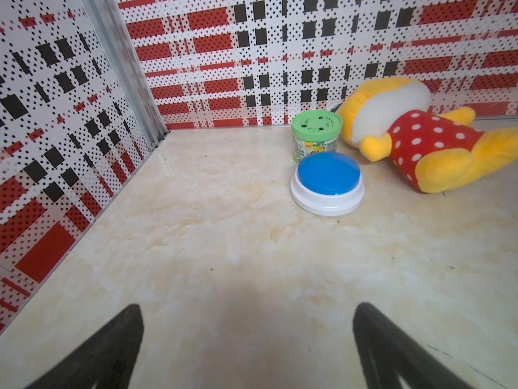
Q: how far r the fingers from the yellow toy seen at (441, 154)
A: 10 inches.
